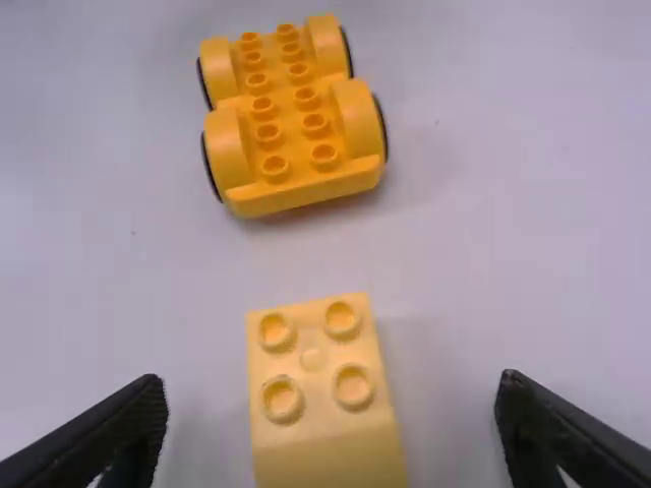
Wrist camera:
Query: Tell me the distance from the viewpoint to the block at (323, 426). Answer in cm. Digits only.
Result: 8.1
